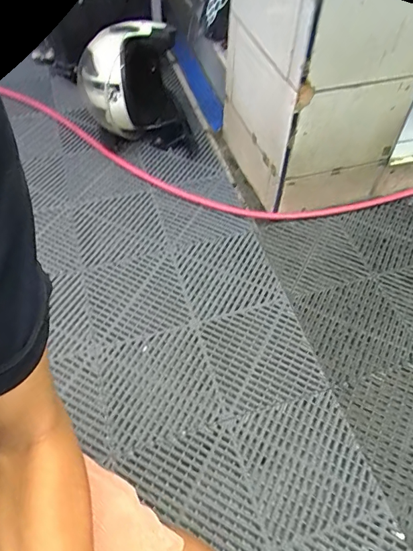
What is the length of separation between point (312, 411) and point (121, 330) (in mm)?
383

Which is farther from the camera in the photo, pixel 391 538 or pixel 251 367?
pixel 251 367

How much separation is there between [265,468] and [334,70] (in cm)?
73.5

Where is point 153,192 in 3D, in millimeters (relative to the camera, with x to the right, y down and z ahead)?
(-131, -204, 1056)

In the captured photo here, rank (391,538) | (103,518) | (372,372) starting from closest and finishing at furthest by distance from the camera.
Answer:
(103,518) < (391,538) < (372,372)

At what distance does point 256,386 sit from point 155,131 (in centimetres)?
76.1

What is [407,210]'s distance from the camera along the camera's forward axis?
102.1 cm

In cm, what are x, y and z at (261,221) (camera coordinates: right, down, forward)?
(12.9, -12.6, 99.9)

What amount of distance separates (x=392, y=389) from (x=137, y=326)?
485mm

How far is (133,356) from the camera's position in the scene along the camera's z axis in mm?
803

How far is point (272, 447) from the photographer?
0.713 metres

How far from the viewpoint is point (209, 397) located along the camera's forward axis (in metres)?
0.759

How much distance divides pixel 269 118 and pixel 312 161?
131 millimetres

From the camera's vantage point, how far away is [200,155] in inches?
44.67

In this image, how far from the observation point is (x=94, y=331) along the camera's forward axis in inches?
32.66

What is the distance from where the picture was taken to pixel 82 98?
118.3 cm

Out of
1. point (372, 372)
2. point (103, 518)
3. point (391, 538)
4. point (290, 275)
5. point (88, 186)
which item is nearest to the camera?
point (103, 518)

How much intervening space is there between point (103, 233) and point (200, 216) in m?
0.229

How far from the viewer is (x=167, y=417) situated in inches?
29.17

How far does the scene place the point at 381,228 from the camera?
3.229ft

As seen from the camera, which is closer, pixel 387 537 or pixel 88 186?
pixel 387 537

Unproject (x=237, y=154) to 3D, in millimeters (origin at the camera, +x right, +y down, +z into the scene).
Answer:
(81, -322, 1139)

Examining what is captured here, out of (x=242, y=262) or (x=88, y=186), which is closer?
(x=242, y=262)
